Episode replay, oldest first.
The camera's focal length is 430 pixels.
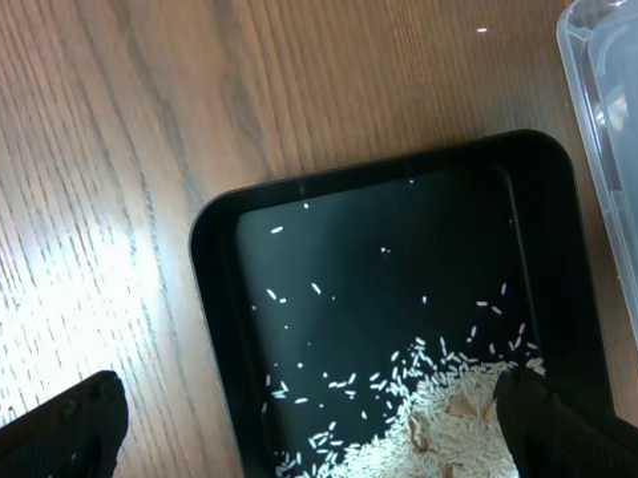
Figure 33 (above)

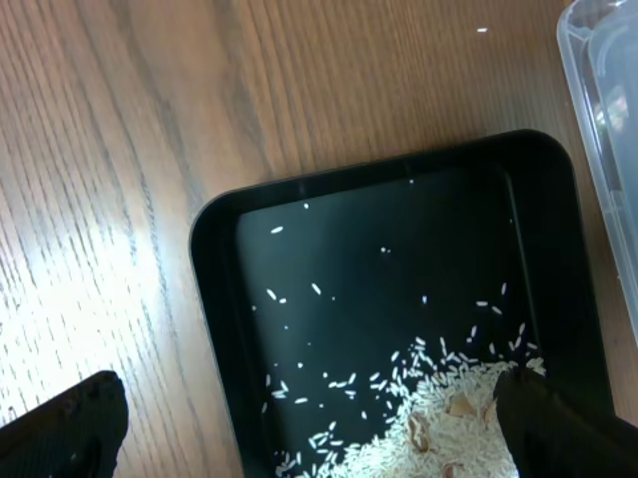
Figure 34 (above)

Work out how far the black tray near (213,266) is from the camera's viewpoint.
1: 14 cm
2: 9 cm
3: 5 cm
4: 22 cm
4
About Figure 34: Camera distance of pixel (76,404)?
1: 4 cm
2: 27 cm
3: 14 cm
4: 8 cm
4
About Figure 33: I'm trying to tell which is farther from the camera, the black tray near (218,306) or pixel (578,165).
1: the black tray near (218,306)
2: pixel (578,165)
2
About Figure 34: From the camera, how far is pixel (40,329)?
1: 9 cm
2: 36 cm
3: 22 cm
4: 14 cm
3
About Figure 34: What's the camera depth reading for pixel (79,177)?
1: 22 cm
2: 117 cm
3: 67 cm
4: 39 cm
1
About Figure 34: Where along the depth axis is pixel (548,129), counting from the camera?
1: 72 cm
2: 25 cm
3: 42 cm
2
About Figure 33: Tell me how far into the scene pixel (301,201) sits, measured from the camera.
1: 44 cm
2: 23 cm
2
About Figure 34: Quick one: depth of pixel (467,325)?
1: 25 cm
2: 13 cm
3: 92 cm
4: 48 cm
1
